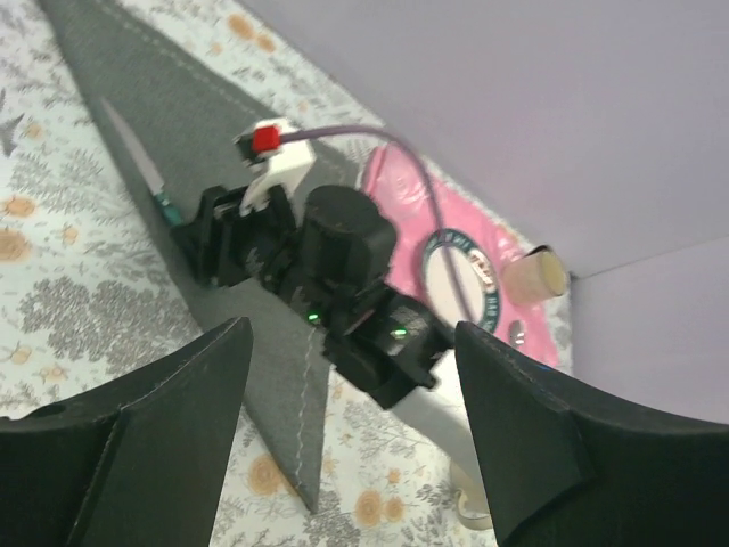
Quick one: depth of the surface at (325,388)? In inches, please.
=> The surface at (325,388) is at a depth of 21.4 inches.
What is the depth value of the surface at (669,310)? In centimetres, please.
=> The surface at (669,310) appears at a camera distance of 88.9 centimetres.
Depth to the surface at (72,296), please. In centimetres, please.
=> The distance between the lens and the surface at (72,296) is 40.7 centimetres.
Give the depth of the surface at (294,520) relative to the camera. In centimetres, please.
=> In this image, the depth of the surface at (294,520) is roughly 47.5 centimetres.
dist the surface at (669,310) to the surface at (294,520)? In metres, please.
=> The distance of the surface at (669,310) from the surface at (294,520) is about 0.833 metres.
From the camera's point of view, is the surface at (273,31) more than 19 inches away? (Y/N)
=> Y
